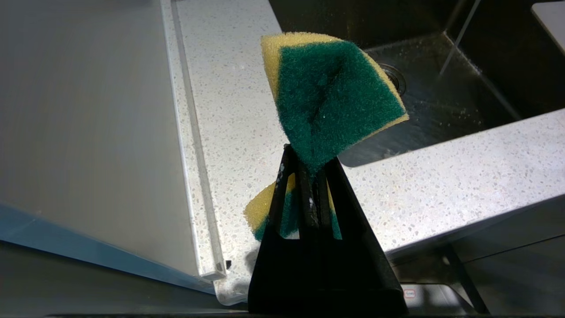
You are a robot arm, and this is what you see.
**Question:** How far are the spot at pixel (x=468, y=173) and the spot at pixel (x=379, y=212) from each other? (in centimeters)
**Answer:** 11.8 cm

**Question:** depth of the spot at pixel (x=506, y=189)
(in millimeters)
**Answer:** 318 mm

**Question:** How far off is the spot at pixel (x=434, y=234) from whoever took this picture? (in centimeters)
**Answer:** 30.0 cm

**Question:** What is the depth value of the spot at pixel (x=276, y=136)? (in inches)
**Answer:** 14.7 in

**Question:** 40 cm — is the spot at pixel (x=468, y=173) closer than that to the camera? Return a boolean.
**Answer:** true

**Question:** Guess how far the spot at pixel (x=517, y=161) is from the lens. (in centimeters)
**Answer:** 33.2 cm

